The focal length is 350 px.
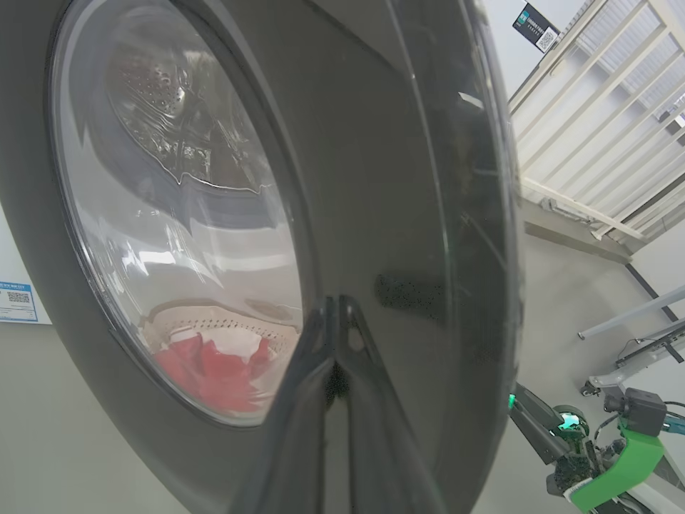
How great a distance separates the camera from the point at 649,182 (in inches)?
78.80

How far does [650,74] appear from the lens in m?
1.515

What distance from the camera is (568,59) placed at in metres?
1.444

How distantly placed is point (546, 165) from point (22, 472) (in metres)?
2.200

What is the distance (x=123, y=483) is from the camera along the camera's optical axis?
0.522m

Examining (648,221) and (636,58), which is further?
(648,221)

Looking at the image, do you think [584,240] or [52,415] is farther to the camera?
[584,240]

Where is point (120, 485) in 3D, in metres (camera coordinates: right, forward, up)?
(-0.341, 0.519, -0.352)

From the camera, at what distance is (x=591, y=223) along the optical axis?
2157 mm

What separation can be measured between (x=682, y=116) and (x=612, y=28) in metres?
0.726

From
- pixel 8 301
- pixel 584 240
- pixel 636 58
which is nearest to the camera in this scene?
pixel 8 301

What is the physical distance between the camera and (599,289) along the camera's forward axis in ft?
6.099

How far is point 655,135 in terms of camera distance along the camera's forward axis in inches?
69.62

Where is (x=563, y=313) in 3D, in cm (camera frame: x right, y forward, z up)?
(97.7, 153.4, -24.8)

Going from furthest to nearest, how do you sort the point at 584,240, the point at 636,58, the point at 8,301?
1. the point at 584,240
2. the point at 636,58
3. the point at 8,301

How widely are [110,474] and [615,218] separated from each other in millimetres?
2725

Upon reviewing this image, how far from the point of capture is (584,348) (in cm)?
143.3

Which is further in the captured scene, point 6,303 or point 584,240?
point 584,240

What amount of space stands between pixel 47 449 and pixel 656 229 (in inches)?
118.30

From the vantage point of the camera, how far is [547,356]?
1288 millimetres

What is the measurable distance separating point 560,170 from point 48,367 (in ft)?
7.287

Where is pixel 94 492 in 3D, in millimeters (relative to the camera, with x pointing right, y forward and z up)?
(-369, 499, -353)

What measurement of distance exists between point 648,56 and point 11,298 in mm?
2285
